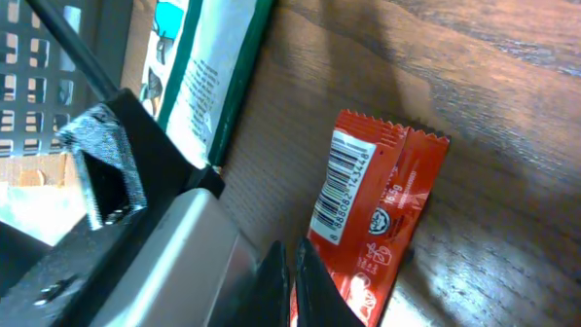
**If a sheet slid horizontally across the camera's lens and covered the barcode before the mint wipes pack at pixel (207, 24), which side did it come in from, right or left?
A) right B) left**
A

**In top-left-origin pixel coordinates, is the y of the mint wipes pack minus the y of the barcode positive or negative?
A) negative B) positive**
A

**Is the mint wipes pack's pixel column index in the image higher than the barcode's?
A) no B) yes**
A

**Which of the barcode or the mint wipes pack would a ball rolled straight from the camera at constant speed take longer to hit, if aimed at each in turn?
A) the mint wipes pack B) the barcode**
A

